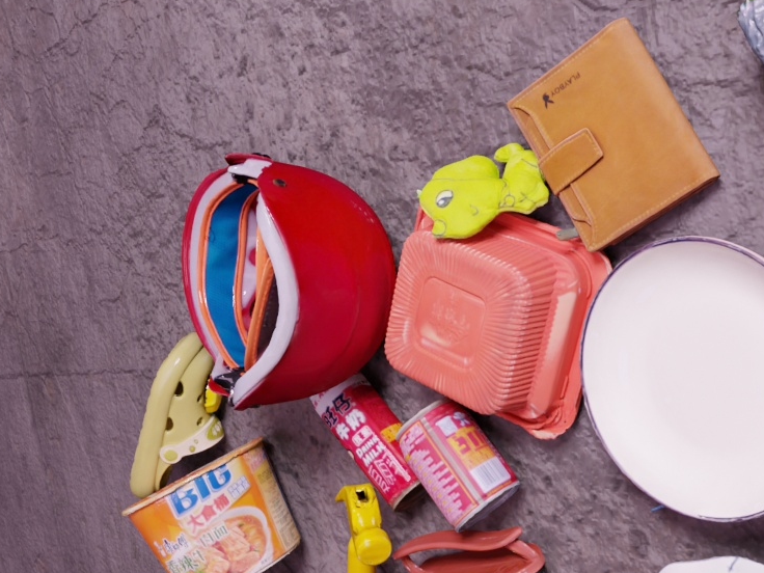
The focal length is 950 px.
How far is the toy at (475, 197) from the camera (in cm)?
71.3
